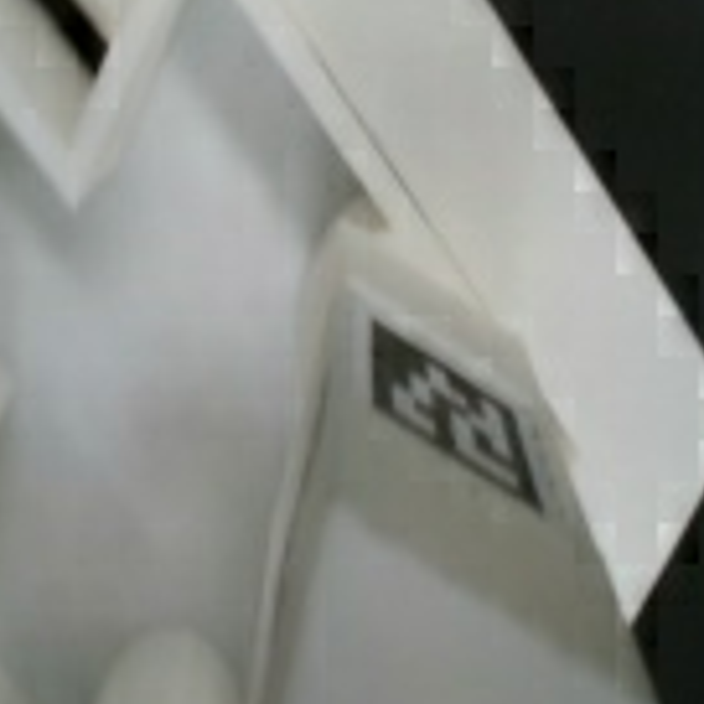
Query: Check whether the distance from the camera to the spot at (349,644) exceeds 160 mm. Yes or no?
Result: no
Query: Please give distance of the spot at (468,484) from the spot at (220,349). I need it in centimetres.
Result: 8.9 cm
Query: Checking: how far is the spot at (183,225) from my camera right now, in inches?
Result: 6.3 in
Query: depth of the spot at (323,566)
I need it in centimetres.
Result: 6.9 cm
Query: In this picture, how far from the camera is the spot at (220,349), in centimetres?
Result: 16.3 cm
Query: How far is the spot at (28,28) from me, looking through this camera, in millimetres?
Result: 144 mm
